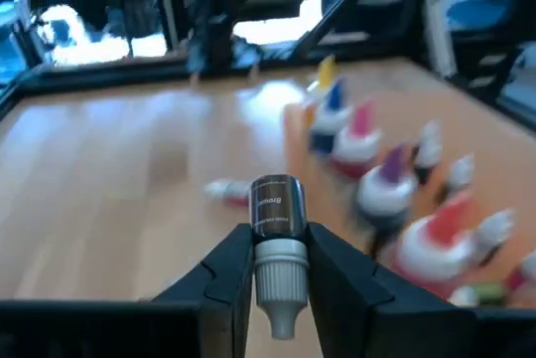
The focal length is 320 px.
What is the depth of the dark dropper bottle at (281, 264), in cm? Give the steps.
Actual size ≈ 5.0 cm
Edge pixels: (276, 175), (286, 339)
Size in the image = sqrt((286 - 276)^2 + (339 - 175)^2) = 164 px
Distance = focal length * actual size / size in the image = 320 * 5.0 / 164 = 9.8 cm
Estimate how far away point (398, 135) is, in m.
0.405
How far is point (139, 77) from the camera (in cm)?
57.2
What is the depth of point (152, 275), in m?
0.258
